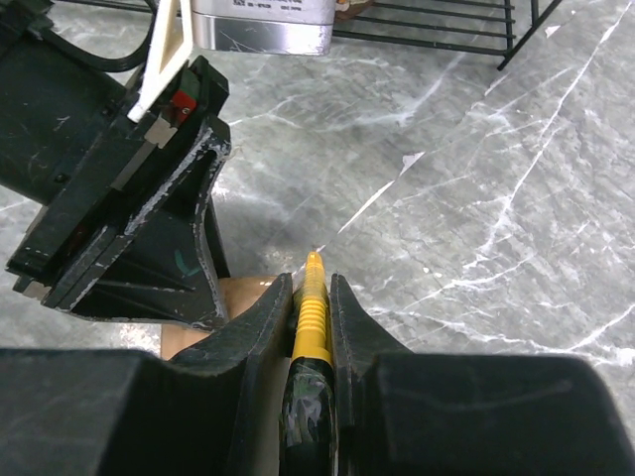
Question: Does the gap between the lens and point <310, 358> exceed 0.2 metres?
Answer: No.

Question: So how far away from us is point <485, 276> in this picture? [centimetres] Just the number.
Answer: 31.1

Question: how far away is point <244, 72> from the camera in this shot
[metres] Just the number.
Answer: 0.325

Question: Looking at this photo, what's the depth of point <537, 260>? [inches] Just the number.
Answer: 12.5

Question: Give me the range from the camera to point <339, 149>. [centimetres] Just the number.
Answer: 32.0

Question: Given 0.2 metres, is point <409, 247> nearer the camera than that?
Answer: No.

